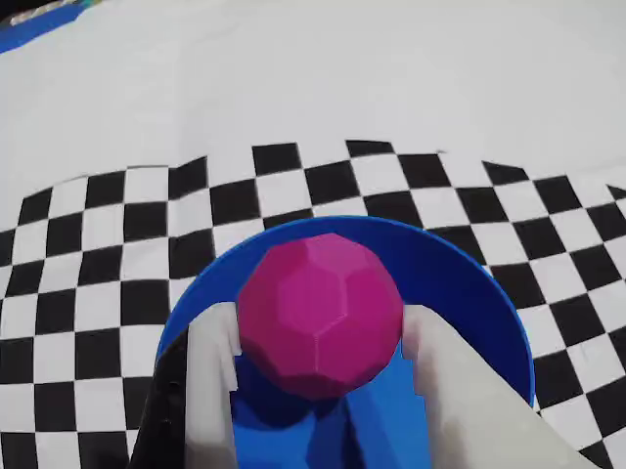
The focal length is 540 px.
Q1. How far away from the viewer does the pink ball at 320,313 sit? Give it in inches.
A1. 4.3 in.

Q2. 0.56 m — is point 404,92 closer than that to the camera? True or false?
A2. True.

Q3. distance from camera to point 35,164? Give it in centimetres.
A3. 23.1 cm.

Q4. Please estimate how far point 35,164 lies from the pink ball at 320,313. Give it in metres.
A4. 0.207 m.

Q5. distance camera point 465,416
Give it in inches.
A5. 3.1 in.

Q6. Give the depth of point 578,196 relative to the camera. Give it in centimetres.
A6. 22.3 cm.

